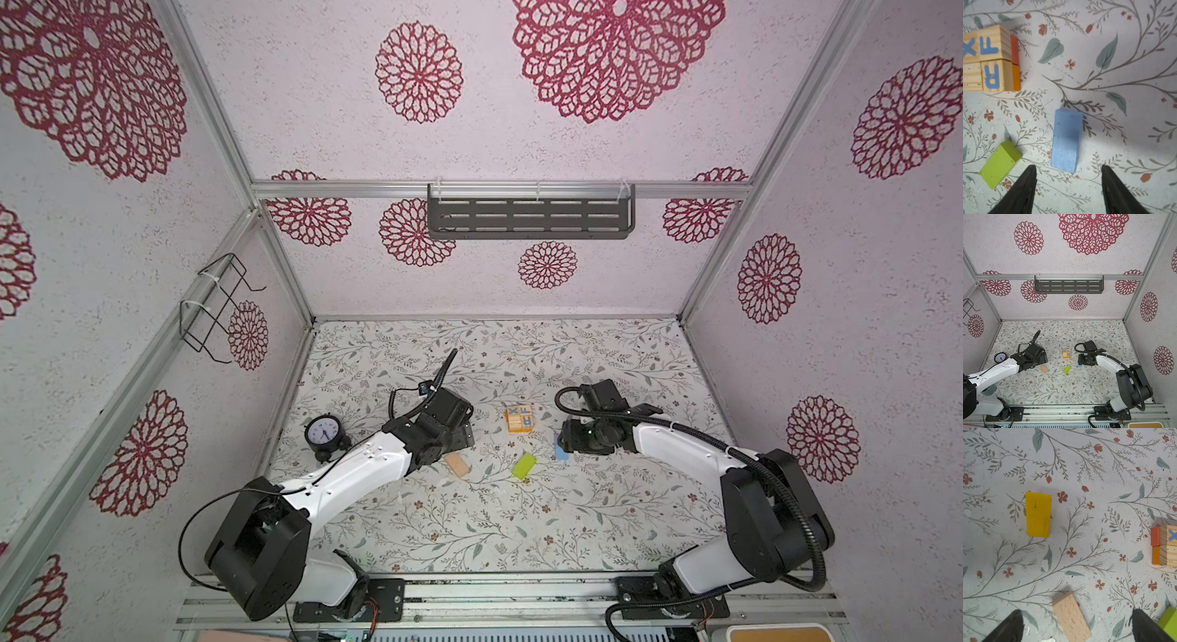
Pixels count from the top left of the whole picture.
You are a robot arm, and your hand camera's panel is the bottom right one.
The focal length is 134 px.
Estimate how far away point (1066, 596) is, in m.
0.175
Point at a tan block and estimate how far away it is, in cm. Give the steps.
Location: (1072, 620)
Edges: (1060, 624), (1082, 613)
Span in pixels = √((1082 - 1060)² + (624 - 613)²) = 25 px
Physical span ≈ 3.1 cm
Distance = focal length × physical span / span in pixels = 134 × 3.1 / 25 = 16.6 cm
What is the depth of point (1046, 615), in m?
0.180
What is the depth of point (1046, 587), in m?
0.184
